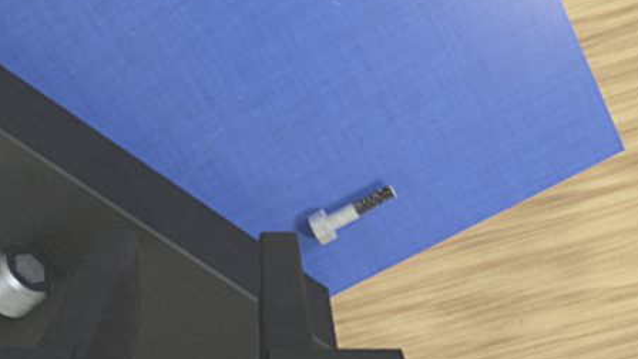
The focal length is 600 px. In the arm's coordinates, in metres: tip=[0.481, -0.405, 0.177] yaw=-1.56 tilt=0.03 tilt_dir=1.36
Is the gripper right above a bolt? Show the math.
Bolt: at (346, 214)
Where the gripper would land: (232, 136)
Gap right in the image ≈ 0.041 m
Gap up in the image ≈ -0.024 m
Image right, in the arm's axes = (cos(yaw), sin(yaw)) = (cos(-1.56), sin(-1.56)) = (0.011, -1.000)
Image up, in the arm's axes = (-sin(yaw), cos(yaw)) = (1.000, 0.011)
Move = gap right × image right + gap up × image up = 0.041 × (0.011, -1.000) + (-0.024) × (1.000, 0.011) = (-0.024, -0.041) m
New position = tip + move = (0.481, -0.405) + (-0.024, -0.041) = (0.457, -0.446) m
Length of the move = √((-0.024)² + (-0.041)²) = 0.048 m
Lined up (within 0.02 m)? 0.048 ≥ 0.02, so no
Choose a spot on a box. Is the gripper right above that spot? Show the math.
Box: at (42, 181)
Where the gripper would land: (232, 136)
Gap right in the image ≈ -0.052 m
Gap up in the image ≈ -0.002 m
Image right, in the arm's axes = (cos(yaw), sin(yaw)) = (cos(-1.56), sin(-1.56)) = (0.011, -1.000)
Image up, in the arm's axes = (-sin(yaw), cos(yaw)) = (1.000, 0.011)
Move = gap right × image right + gap up × image up = -0.052 × (0.011, -1.000) + (-0.002) × (1.000, 0.011) = (-0.003, 0.052) m
New position = tip + move = (0.481, -0.405) + (-0.003, 0.052) = (0.478, -0.353) m
Length of the move = √((-0.003)² + 0.052²) = 0.052 m
Lined up (within 0.02 m)? 0.052 ≥ 0.02, so no
